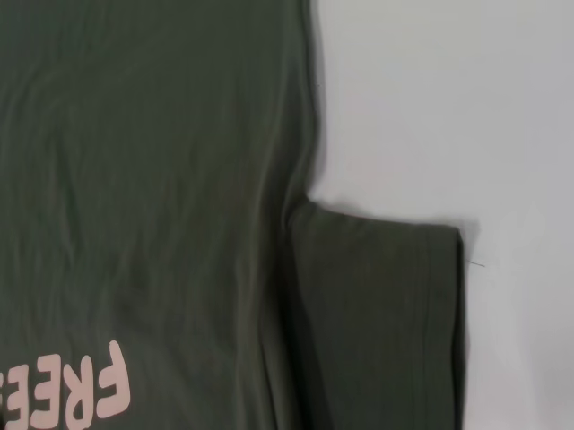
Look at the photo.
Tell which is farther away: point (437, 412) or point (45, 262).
Point (45, 262)

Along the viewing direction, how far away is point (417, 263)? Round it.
0.26 meters

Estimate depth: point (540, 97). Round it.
0.25 meters

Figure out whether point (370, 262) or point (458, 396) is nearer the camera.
Point (458, 396)

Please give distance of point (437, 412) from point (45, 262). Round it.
0.35 meters

